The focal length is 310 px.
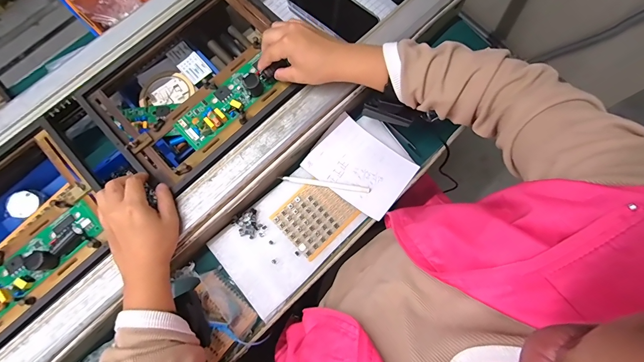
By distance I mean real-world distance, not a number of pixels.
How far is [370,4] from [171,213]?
51.7 centimetres

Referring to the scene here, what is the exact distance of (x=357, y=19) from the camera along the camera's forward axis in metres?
0.58

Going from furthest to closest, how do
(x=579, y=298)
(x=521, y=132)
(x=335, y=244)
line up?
(x=335, y=244) → (x=521, y=132) → (x=579, y=298)

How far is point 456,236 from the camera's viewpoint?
29.1 cm

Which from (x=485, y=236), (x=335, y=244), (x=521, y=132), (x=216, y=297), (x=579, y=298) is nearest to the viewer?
(x=579, y=298)

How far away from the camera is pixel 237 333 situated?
0.42 meters

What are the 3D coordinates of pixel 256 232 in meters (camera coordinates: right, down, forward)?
(-0.094, 0.074, 0.445)

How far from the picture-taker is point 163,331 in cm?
32.0

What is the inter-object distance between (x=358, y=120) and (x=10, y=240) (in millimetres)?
516

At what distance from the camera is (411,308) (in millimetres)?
280

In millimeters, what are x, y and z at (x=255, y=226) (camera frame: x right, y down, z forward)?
(-95, 65, 446)

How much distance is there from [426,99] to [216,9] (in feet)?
1.39

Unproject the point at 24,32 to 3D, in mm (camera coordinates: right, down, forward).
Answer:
(-1456, -728, 1521)

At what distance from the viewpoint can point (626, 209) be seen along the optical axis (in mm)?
190

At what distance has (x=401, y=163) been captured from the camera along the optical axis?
1.531 ft

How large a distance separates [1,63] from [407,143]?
2029 millimetres

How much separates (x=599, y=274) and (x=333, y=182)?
320 mm

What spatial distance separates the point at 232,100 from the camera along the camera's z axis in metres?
0.44

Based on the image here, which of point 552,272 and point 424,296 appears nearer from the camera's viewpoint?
point 552,272

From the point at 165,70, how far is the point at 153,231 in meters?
0.34

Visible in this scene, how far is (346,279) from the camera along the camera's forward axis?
432 millimetres

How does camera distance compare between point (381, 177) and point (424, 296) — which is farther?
point (381, 177)

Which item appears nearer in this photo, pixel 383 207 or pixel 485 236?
pixel 485 236
